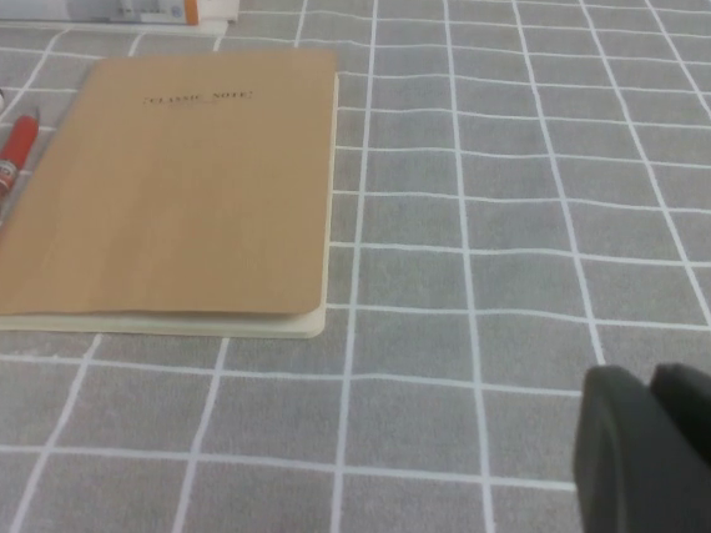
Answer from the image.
[request] Could you check if the tan notebook at pixel (164, 191) is closer to the camera than 43cm? Reply YES or NO.
[reply] YES
[request] Of pixel (700, 412) and pixel (272, 207), which lies nearer to the camera?
[reply] pixel (700, 412)
[request] Give the depth of pixel (697, 114) relative to the camera. Roughly is fine.
[reply] 42cm
[request] What distance is pixel (159, 385) from the camera at? Roughly is fine.
[reply] 27cm
[request] What distance separates pixel (139, 205) from the camera? Roughly is fine.
[reply] 33cm
